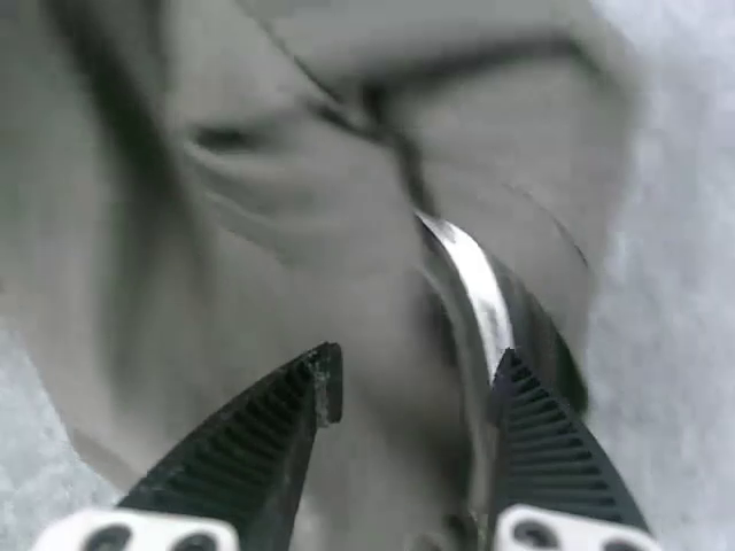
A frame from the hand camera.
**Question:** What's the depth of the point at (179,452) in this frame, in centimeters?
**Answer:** 8.9

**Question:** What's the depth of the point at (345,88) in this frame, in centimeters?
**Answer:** 14.3

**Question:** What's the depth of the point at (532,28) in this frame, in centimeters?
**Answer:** 13.9

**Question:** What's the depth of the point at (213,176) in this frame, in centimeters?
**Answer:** 15.2

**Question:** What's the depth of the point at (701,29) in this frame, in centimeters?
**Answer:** 14.7

